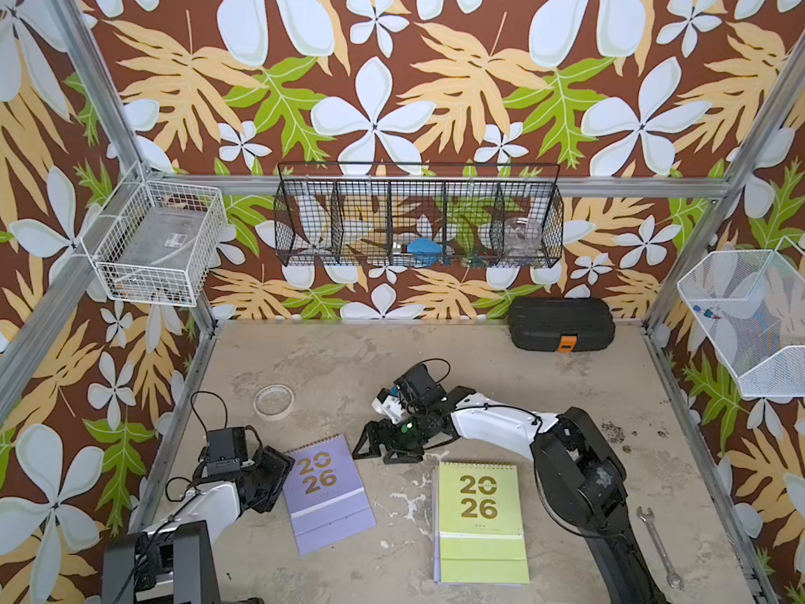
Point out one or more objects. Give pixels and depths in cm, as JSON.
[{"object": "clear round lid", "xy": [274, 401], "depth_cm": 107.5}, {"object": "white wire basket", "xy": [155, 244], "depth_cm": 86.7}, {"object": "black hard case", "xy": [546, 324], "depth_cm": 117.1}, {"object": "black wire basket", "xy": [358, 215], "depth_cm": 101.4}, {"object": "white mesh basket", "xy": [783, 328], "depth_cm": 82.9}, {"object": "blue object in basket", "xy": [423, 250], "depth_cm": 95.9}]
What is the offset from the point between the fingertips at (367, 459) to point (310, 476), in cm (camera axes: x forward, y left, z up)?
0.1, 11.6, -3.5
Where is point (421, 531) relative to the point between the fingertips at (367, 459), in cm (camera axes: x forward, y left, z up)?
-5.7, -10.8, -12.7
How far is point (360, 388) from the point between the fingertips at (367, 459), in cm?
21.5
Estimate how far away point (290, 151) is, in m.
0.909
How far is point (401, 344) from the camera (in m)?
1.204
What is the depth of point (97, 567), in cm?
82.5
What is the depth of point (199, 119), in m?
0.866
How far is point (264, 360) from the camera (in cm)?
115.3
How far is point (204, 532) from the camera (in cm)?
47.2
